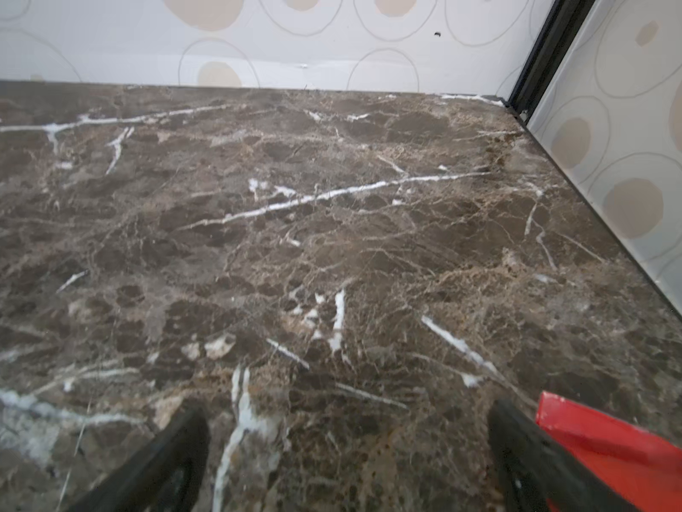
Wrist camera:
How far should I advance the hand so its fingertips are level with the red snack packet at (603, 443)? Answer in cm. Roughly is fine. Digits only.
1

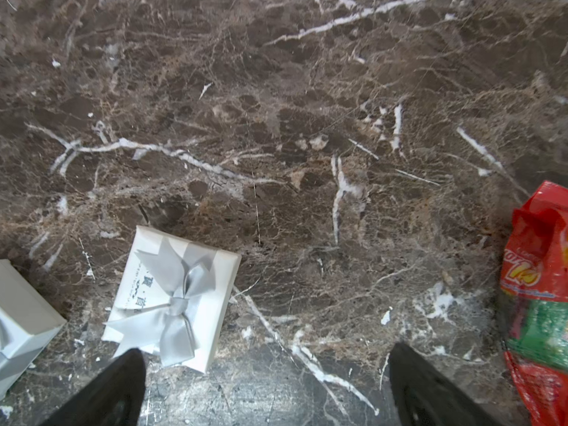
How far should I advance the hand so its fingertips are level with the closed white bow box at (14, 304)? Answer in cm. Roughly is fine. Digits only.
7

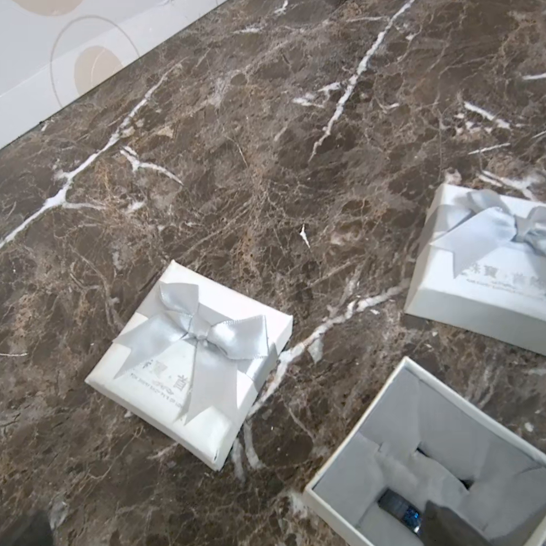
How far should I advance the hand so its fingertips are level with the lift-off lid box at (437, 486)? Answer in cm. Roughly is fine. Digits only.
4

